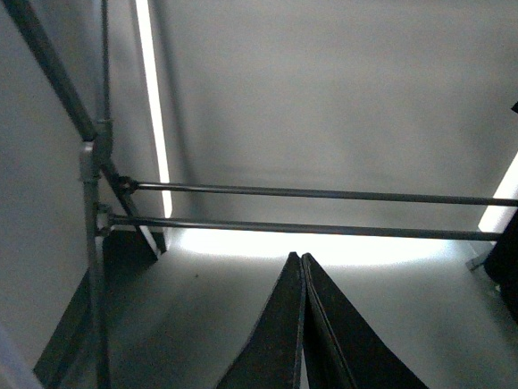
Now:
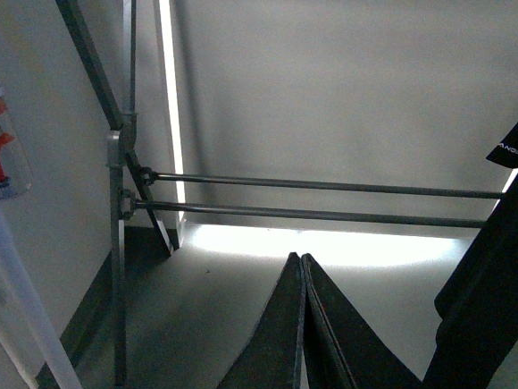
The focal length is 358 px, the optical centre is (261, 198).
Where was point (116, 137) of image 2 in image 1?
[89, 148]
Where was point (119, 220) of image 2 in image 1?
[95, 237]
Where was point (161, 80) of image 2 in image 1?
[141, 80]
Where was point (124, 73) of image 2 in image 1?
[96, 78]
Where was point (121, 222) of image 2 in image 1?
[97, 238]
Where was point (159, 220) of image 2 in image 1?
[143, 225]
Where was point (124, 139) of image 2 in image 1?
[98, 149]
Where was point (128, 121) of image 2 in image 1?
[102, 129]
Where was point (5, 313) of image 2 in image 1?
out of view
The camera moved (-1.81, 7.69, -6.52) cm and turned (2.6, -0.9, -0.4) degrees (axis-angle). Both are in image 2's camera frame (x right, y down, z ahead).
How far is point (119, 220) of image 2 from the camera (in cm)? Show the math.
Same point in image 1: (95, 237)
Lens distortion: small
Without the rotation = (95, 237) rotated by (-2.6, 0.9, 0.4) degrees = (101, 252)
Disparity in y = 252 - 220 = 32 px
Pixels from centre = 252 - 198 = 54 px
Depth = (focal length · move down - pixels from centre · move ahead) / disparity = (358 · 7.69 - 54 · (-6.52)) / 32 = (2753.02 - (-352.08)) / 32 = 3105.1 / 32 = 97.0 cm
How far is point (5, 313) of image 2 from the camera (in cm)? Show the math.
Same point in image 1: out of view, so can't triangulate
Depth ≈ 78.6 cm
